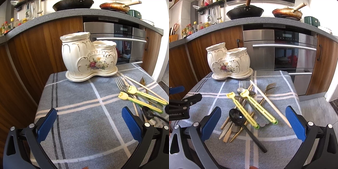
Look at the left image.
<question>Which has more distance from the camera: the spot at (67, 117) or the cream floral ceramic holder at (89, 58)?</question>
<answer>the cream floral ceramic holder at (89, 58)</answer>
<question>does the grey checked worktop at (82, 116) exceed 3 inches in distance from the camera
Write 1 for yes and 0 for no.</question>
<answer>1</answer>
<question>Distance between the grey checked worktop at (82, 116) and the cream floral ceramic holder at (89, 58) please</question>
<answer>5.9 inches</answer>
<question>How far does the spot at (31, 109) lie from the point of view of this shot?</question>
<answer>19.0 inches</answer>
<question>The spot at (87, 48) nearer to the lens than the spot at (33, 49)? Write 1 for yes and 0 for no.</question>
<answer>1</answer>
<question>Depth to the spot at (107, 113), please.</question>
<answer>6.7 inches</answer>
